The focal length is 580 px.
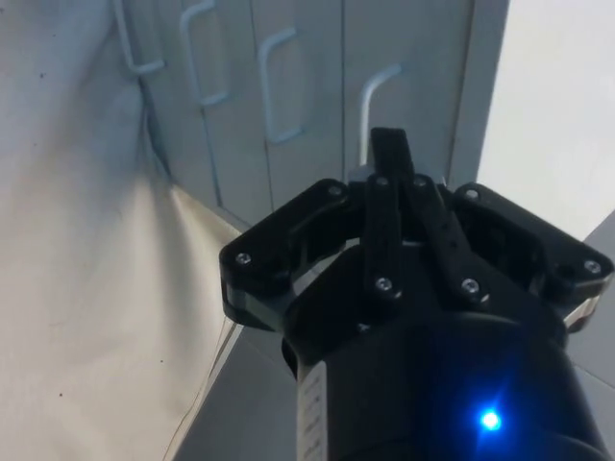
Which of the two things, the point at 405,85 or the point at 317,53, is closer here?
the point at 405,85

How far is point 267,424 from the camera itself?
1.54 metres

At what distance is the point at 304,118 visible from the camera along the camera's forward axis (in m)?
0.37

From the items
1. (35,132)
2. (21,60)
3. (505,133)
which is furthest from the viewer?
(35,132)

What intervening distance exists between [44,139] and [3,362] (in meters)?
0.22

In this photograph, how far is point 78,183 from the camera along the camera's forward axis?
1.690ft

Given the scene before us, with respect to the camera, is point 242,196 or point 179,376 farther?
point 179,376

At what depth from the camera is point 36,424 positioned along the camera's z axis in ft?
2.03

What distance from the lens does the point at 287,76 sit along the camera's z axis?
0.36 metres

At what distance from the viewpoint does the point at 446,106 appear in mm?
280

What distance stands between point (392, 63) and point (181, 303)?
466 mm

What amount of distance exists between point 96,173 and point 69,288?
0.398 feet

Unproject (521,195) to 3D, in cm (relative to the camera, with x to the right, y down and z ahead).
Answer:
(12.2, -2.6, 34.0)

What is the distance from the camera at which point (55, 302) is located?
0.56 meters

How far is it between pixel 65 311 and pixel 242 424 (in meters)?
0.99

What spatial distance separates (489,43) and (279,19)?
0.14 metres

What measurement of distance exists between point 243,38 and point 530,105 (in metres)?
0.18

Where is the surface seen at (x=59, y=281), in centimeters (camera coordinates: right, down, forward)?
(-23.5, 3.9, 55.3)

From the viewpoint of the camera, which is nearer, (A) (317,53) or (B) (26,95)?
(A) (317,53)

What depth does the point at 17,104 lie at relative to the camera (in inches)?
17.70

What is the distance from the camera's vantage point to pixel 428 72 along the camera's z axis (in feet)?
0.91

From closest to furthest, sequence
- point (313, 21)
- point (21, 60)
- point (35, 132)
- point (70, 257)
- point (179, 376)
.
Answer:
point (313, 21), point (21, 60), point (35, 132), point (70, 257), point (179, 376)

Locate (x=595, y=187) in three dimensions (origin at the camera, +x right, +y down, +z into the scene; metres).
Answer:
(0.213, -0.040, 0.440)
